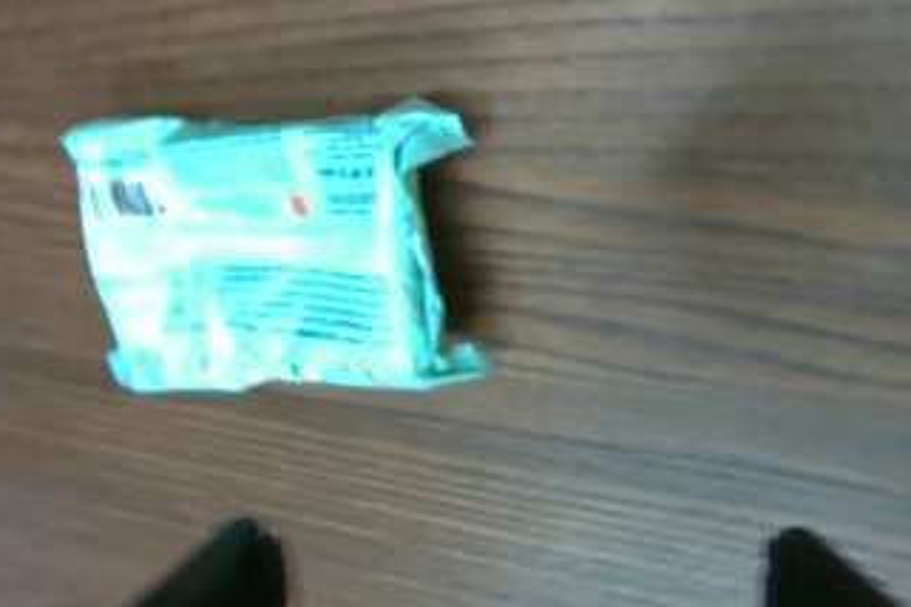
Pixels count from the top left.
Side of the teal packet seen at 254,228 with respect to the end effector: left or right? Left, judging by the image.
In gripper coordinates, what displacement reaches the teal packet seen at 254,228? Move the gripper 7.2 centimetres left, 2.2 centimetres down and 13.4 centimetres forward.
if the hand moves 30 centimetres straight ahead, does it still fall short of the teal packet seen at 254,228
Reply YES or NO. NO
